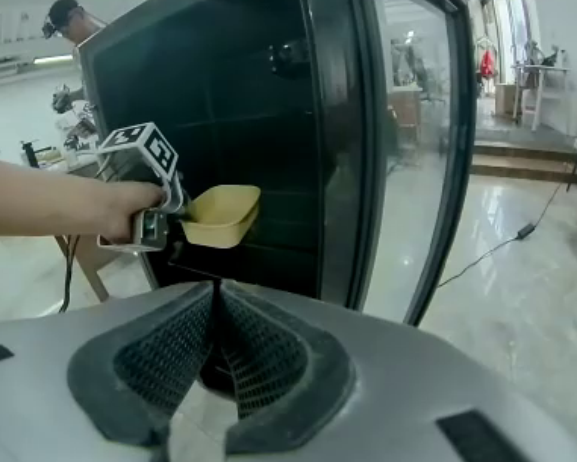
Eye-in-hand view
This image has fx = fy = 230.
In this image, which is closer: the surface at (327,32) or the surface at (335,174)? The surface at (327,32)
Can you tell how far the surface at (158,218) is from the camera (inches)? 10.1 inches
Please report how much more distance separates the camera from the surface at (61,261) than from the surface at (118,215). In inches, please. 40.4 inches
